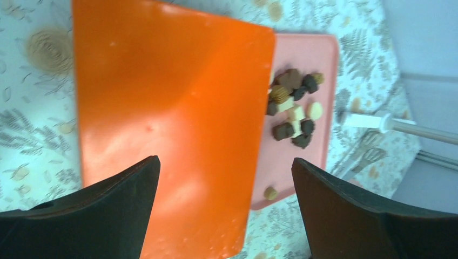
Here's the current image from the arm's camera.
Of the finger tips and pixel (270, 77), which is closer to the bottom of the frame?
The finger tips are closer to the bottom edge than pixel (270, 77).
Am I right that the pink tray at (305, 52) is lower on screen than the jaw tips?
No.
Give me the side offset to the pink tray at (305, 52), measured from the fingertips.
13.3 centimetres to the right, approximately.
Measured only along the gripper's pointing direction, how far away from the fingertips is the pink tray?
The pink tray is 28.3 centimetres ahead.
